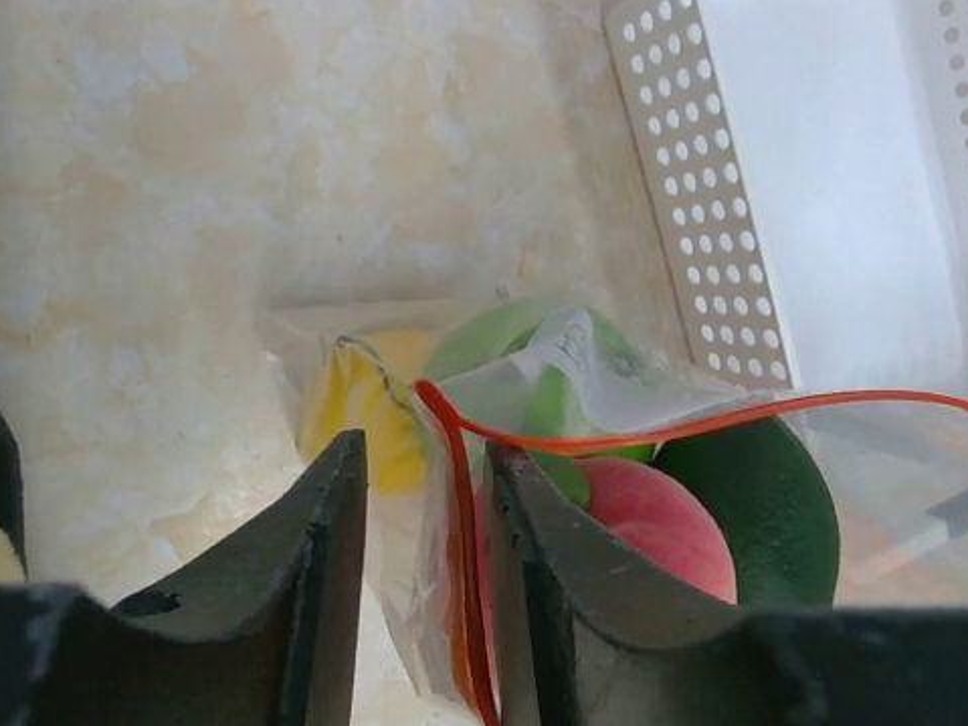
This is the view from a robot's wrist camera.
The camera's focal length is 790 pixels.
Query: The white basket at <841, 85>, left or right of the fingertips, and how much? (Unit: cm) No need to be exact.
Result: 23 centimetres to the right
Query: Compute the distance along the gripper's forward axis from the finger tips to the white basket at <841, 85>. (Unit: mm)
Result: 309 millimetres
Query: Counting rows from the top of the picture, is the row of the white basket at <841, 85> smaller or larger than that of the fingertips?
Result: smaller
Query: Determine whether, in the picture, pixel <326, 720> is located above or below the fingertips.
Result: below
